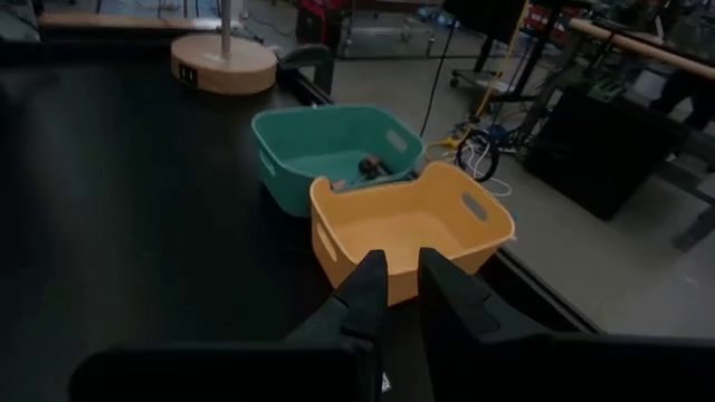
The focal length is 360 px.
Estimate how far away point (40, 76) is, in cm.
41.6
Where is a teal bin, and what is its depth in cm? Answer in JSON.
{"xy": [316, 140], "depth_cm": 38.9}
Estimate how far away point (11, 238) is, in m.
0.252
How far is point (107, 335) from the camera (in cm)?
21.7
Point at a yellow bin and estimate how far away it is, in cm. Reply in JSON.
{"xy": [438, 212], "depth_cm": 35.1}
